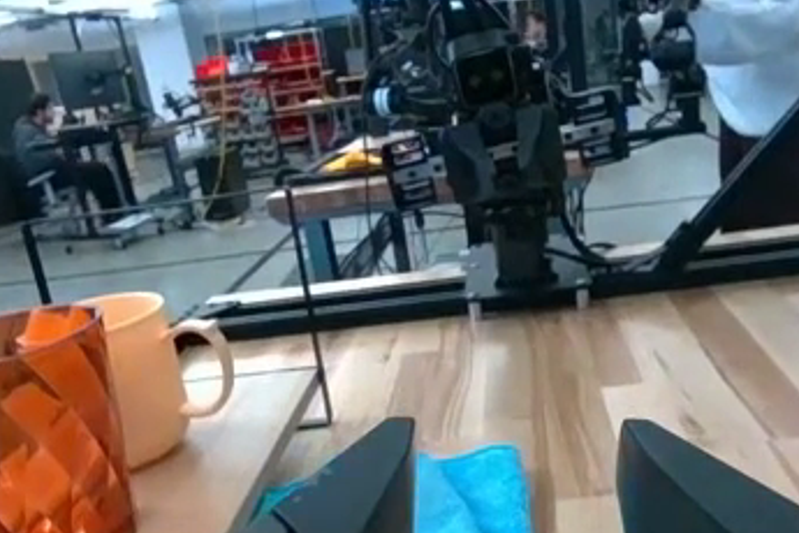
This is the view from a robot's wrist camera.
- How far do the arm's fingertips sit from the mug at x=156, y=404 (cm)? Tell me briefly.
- 38.2 cm from the fingertips.
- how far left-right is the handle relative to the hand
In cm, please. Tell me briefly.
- Something like 17.7 cm left.
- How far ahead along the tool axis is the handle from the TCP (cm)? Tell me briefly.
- That'd be 34.3 cm.
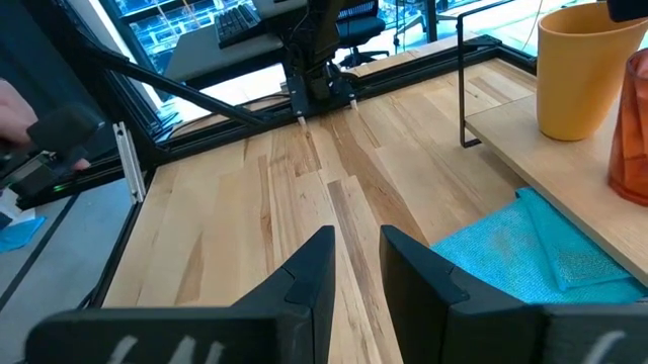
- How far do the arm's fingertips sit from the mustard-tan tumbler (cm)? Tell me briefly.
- 31.9 cm from the fingertips.
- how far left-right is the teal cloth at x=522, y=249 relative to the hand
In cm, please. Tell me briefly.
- Something like 17.3 cm right.
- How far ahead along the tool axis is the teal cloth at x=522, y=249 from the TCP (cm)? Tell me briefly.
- That'd be 17.6 cm.
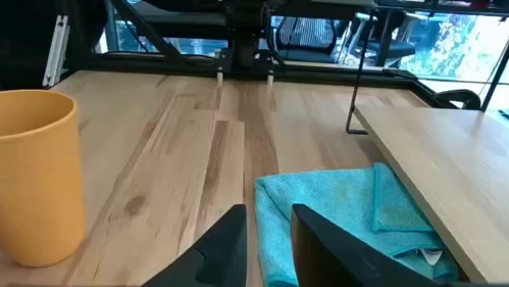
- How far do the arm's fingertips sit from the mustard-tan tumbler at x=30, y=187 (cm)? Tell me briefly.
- 18.3 cm from the fingertips.
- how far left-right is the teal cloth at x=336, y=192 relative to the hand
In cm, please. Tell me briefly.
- Something like 8.7 cm right.
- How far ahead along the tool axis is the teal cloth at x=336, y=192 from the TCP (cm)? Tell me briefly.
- That'd be 22.0 cm.
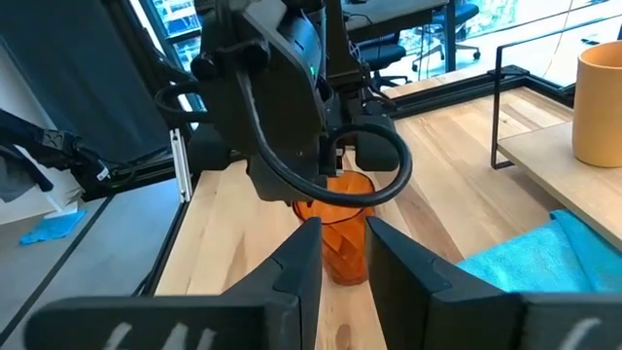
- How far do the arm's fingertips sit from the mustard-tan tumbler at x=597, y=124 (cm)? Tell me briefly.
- 38.6 cm from the fingertips.
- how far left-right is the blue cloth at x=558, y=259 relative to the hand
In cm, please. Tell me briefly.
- Something like 23.4 cm right.
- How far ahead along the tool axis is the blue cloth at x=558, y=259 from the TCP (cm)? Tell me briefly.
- That'd be 17.3 cm.
